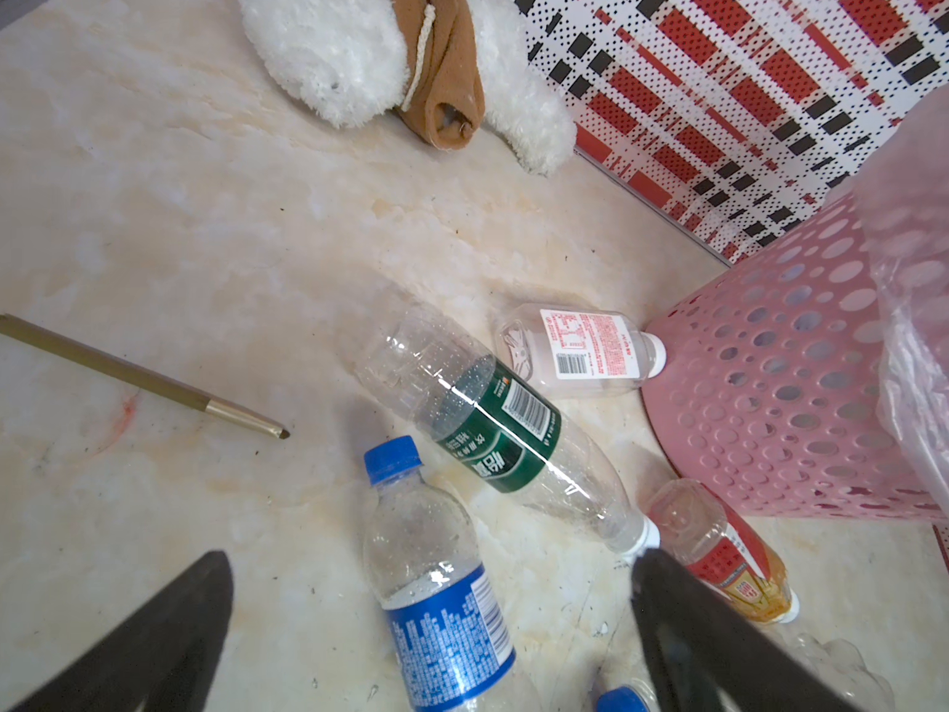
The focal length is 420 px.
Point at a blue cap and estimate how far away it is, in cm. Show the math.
Pixel: (390, 458)
Edges: (366, 469), (416, 449)
Size in the image = √((416 - 366)² + (469 - 449)²) = 54 px
Actual size ≈ 2.9 cm
Depth = focal length · actual size / size in the image = 420 · 2.9 / 54 = 22.6 cm
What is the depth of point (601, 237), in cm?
46.2
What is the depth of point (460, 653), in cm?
18.5
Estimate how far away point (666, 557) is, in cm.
8.9
